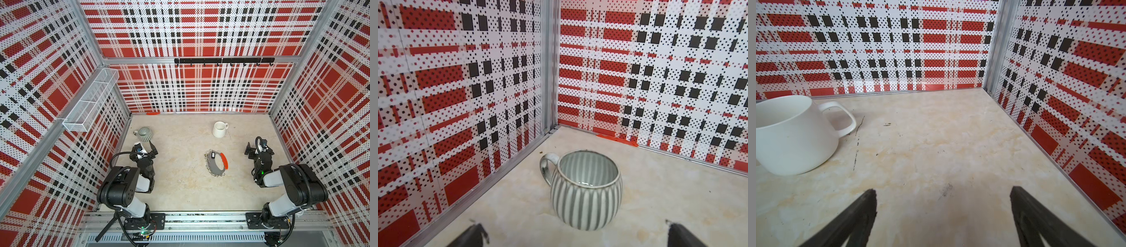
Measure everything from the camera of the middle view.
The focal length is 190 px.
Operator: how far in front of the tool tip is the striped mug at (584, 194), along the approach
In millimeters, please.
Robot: 114
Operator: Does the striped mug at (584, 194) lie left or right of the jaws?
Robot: right
